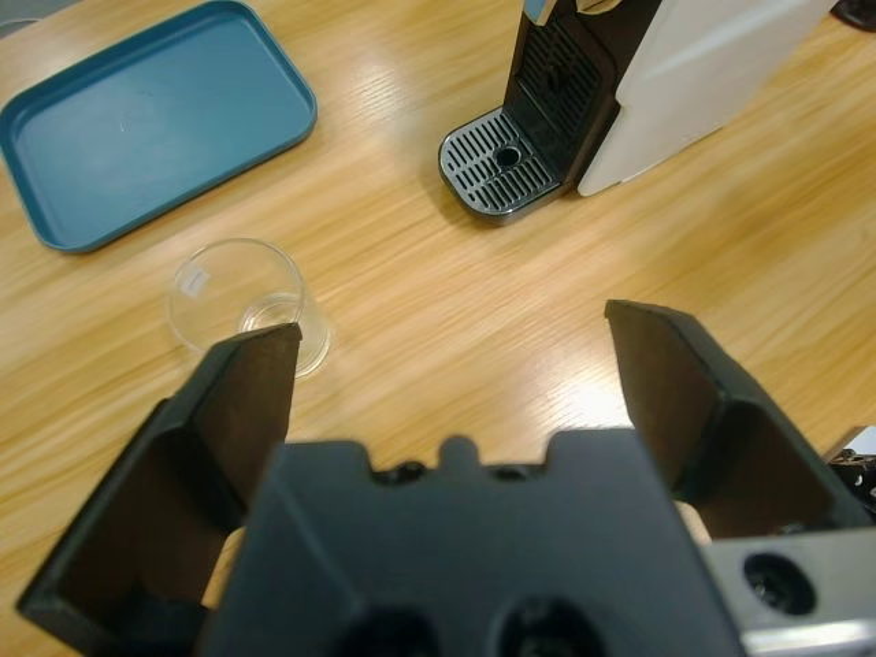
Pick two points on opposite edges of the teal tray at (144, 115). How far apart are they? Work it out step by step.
Physical span ≈ 24.2 cm
Edge pixels: (18, 192), (283, 53)
Span in pixels = sqrt((283 - 18)^2 + (192 - 53)^2) = 299 px
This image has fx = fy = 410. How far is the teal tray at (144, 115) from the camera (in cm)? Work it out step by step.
Depth = focal length * physical span / span in pixels = 410 * 24.2 / 299 = 33.2 cm
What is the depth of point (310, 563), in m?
0.045
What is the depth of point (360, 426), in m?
0.293
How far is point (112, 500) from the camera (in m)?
0.060
